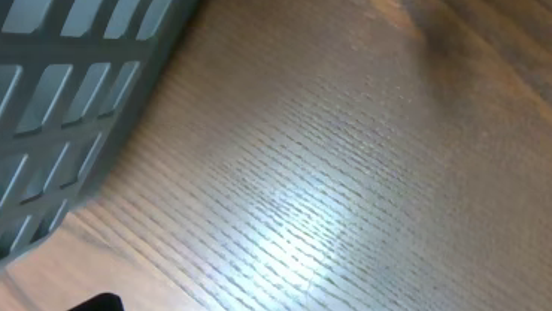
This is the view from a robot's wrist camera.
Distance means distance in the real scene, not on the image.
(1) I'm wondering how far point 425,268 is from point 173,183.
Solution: Roughly 13.9 centimetres.
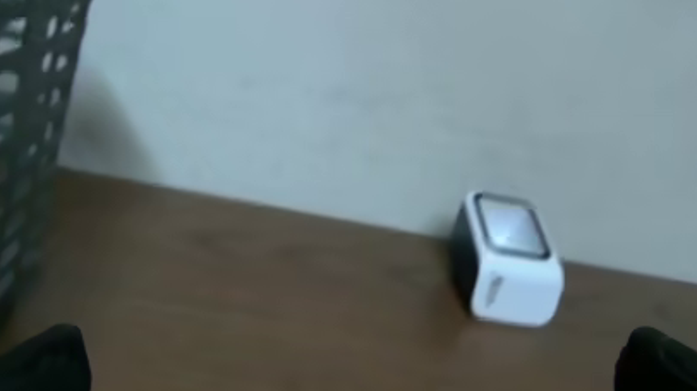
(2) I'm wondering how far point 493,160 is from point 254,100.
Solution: Roughly 27.9 centimetres.
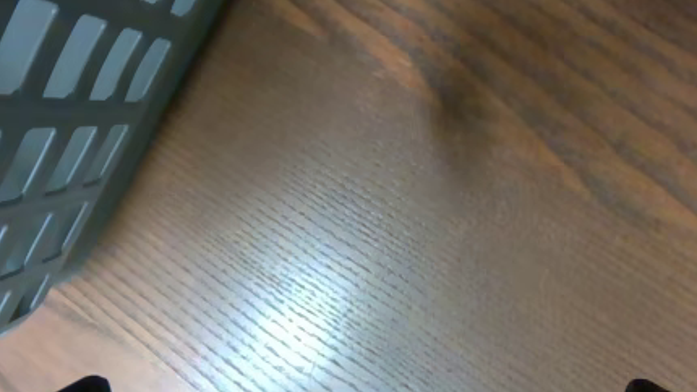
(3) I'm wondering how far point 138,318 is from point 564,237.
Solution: Roughly 20.8 centimetres.
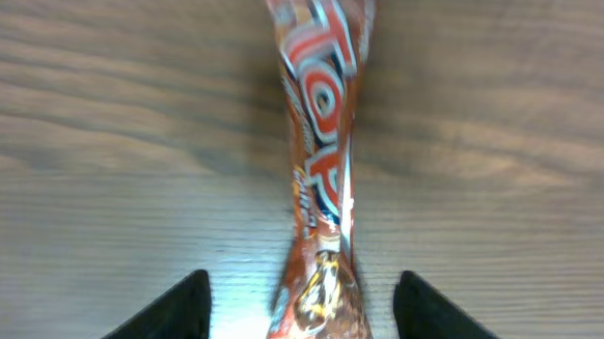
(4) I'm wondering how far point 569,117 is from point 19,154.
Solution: Roughly 27.8 centimetres.
